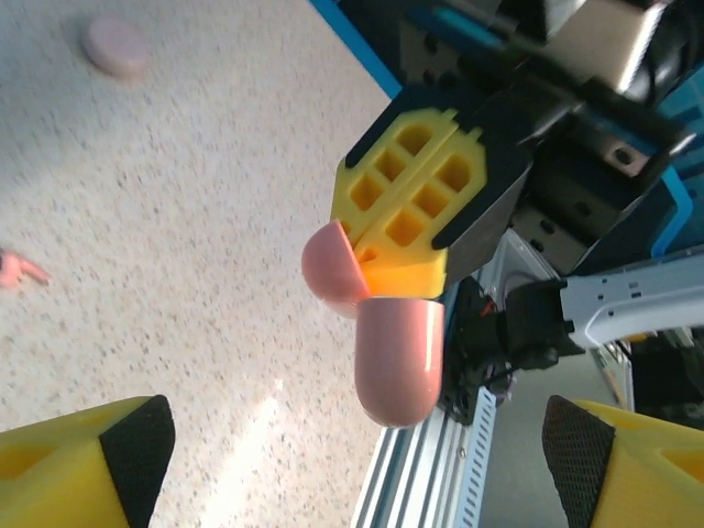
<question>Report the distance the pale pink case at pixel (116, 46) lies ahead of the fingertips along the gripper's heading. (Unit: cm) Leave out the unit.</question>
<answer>31.0</answer>
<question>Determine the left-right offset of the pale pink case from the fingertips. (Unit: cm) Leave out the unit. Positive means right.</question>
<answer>-19.6</answer>
